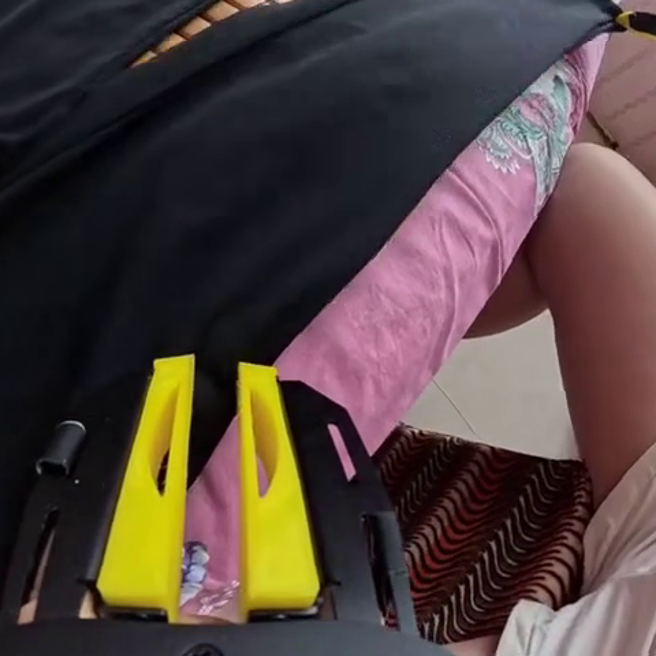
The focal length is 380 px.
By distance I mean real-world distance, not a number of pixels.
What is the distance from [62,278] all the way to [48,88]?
162mm

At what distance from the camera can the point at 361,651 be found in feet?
0.155

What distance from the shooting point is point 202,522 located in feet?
0.745

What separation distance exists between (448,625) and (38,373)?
1.769 ft

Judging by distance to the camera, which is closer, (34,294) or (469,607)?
(34,294)

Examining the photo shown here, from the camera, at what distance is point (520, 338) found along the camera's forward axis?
4.217 feet

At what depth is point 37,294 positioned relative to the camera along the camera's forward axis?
0.197 metres

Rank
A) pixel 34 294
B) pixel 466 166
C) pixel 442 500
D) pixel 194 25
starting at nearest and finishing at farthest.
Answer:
pixel 34 294, pixel 194 25, pixel 466 166, pixel 442 500

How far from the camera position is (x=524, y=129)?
39.1 centimetres

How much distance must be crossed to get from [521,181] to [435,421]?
850mm

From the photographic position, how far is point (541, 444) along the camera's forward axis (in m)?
1.304

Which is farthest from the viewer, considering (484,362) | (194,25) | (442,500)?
(484,362)

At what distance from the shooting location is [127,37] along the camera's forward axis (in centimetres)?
24.2

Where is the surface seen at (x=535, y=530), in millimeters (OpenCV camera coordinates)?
(279, 242, 425)

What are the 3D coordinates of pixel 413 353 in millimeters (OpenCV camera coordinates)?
(68, 19, 309)

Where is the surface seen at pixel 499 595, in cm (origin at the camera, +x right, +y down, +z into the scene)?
(23.2, 31.0, 39.0)

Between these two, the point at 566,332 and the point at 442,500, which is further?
the point at 442,500

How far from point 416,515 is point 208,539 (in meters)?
0.479

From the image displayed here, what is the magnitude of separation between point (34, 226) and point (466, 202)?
34.1 centimetres

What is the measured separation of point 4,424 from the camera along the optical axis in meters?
0.182

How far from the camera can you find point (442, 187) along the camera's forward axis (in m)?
0.319

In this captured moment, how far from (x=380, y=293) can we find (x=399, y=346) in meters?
0.044

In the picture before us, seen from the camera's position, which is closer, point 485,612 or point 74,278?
point 74,278
